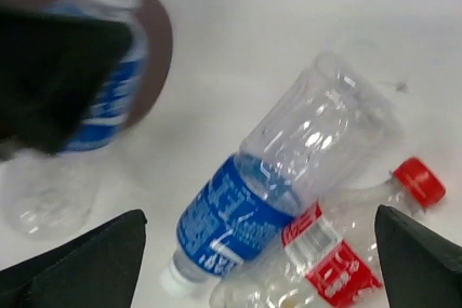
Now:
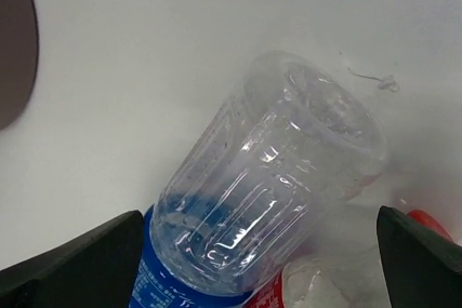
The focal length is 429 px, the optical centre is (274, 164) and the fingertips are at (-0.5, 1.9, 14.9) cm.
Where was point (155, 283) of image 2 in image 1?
[233, 188]
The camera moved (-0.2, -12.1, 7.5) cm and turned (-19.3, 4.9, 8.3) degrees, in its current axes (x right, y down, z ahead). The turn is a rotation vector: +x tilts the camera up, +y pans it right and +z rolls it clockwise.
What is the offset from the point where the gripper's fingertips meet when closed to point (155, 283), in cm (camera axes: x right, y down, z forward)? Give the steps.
In image 1: (233, 188)
Lens distortion: small
Without the rotation = (233, 188) rotated by (19.3, -4.9, -8.3) degrees = (186, 49)
Disparity in y = 49 - 283 = -234 px
Pixels from centre = 49 - 164 = -115 px
Depth = (focal length * move down - pixels from centre * move ahead) / disparity = (429 * (-12.1) - (-115) * 7.5) / (-234) = (-5190.9 - (-862.5)) / (-234) = -4328.4 / (-234) = 18.5 cm
Right of the camera = (x - centre x) * depth / focal length = (155 - 274) * 18.5 / 429 = -5.1 cm
Down from the camera = (y - centre y) * depth / focal length = (283 - 164) * 18.5 / 429 = 5.1 cm
Offset = (right, down, depth) - fingertips = (-5.1, 5.1, 18.5) - (-0.5, 1.9, 14.9) = (-4.6, 3.2, 3.6) cm
Between the fingers? no
